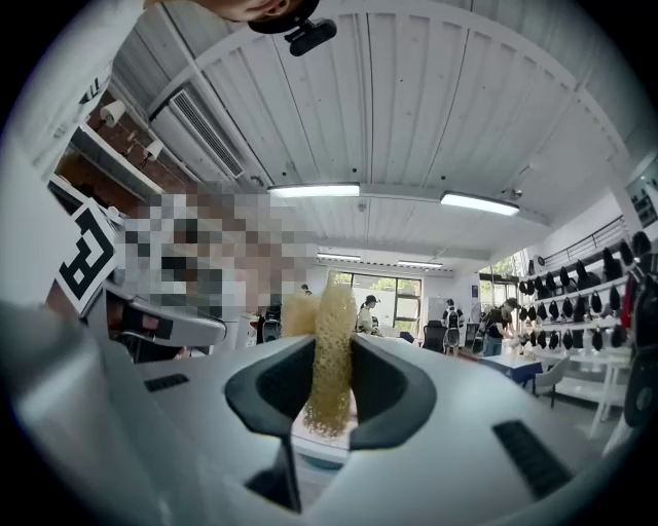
**Question:** depth from camera for the spot at (433, 293)
I need it in m. Return JSON.
**Answer:** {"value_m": 4.53}

**Question:** Estimate the true distance between the spot at (415, 334) and the spot at (340, 207). I need it in m. Return JSON.
**Answer:** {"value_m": 4.53}

**Question:** Based on this photo, what's the distance between the spot at (435, 210) and the spot at (398, 236)? I need it in m. Return JSON.
**Answer:** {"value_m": 1.15}

**Question:** What depth would a depth sensor at the camera report for the spot at (415, 334)? I need it in m. Return JSON.
**Answer:** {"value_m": 4.34}

**Question:** The spot at (221, 170) or the spot at (340, 207): which one is nearer the camera? Return JSON.
**Answer:** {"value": "spot at (221, 170)"}

**Question:** Kindly provide the distance between the spot at (433, 293) and the spot at (333, 147). I need it in m. Return JSON.
**Answer:** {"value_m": 5.06}

**Question:** From the camera, how far is the spot at (398, 236)? I need it in m. Return JSON.
**Answer:** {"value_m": 3.32}

**Question:** Quick one: depth of the spot at (435, 210)? I need it in m. Return JSON.
**Answer:** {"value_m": 2.23}

